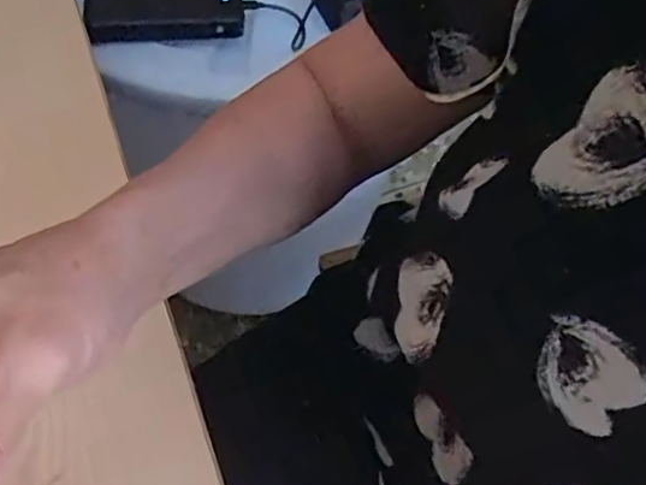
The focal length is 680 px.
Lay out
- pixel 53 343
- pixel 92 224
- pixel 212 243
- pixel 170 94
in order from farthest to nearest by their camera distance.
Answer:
pixel 170 94
pixel 212 243
pixel 92 224
pixel 53 343

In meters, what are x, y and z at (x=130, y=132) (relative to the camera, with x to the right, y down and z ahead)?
(-0.188, -0.106, 0.637)

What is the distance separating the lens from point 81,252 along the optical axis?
224mm

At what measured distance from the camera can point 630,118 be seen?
0.235 metres

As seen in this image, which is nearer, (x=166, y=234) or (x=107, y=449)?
(x=166, y=234)

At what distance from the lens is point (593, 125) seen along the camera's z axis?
0.246 m

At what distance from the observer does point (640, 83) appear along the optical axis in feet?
0.779

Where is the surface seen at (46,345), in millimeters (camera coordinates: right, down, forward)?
(-85, 32, 197)

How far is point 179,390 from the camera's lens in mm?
377

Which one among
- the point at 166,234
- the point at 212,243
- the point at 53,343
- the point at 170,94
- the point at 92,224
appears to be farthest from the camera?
the point at 170,94

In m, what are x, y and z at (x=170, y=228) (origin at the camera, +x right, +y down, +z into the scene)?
(-0.066, -0.006, 0.282)

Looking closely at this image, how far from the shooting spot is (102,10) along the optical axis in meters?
0.655

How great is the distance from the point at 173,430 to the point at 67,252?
177 millimetres

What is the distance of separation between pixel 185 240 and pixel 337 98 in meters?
0.131

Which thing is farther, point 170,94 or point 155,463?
point 170,94

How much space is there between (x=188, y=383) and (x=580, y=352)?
217mm

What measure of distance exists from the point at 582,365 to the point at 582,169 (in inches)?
2.60

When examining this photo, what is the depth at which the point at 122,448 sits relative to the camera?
357 millimetres

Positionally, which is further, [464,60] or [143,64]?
[143,64]

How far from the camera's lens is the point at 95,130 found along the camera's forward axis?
2.684ft

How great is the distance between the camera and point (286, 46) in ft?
2.206

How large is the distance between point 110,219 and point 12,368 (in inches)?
2.94

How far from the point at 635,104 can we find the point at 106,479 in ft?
0.976
